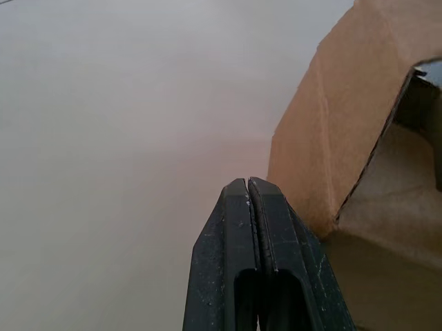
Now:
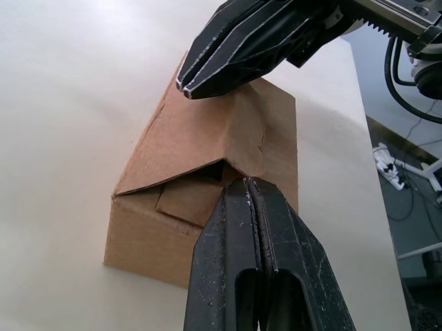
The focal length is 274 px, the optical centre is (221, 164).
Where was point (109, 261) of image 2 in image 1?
hidden
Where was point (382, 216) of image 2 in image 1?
out of view
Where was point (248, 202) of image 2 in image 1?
on the gripper
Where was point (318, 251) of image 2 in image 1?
on the gripper
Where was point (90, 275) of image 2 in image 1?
hidden
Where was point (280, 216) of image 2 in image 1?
on the gripper
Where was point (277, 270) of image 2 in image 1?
on the gripper
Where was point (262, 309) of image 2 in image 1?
on the gripper
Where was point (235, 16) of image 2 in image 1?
out of view
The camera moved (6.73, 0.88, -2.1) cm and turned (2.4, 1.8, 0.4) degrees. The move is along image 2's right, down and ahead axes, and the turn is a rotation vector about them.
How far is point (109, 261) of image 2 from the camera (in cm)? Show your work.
In image 1: hidden, so can't triangulate
Estimated depth ≈ 12.2 cm
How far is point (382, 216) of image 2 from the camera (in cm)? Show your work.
In image 1: out of view, so can't triangulate
Estimated depth ≈ 23.9 cm
